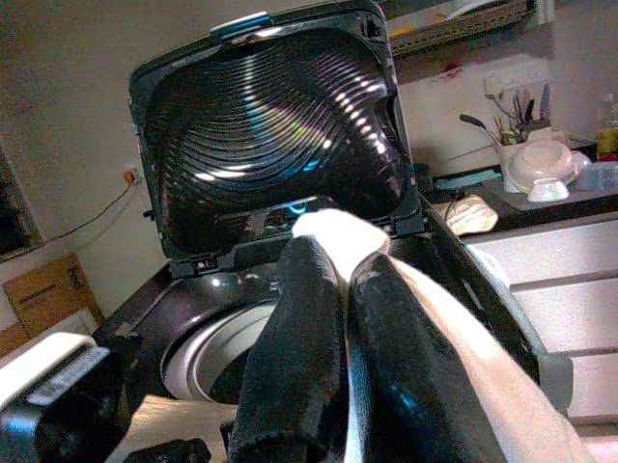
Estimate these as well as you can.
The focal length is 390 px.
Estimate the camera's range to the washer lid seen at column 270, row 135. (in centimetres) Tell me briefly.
I'd say 72.2 cm.
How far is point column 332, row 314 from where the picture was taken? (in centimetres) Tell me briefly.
6.8 cm or so.
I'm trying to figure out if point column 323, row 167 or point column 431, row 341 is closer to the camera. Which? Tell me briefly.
The closer one is point column 431, row 341.
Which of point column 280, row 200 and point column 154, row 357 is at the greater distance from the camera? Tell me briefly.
I think point column 280, row 200.
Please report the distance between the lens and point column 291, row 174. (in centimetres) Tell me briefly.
Around 73.4 cm.
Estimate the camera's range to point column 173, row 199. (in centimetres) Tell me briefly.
77.8 cm.
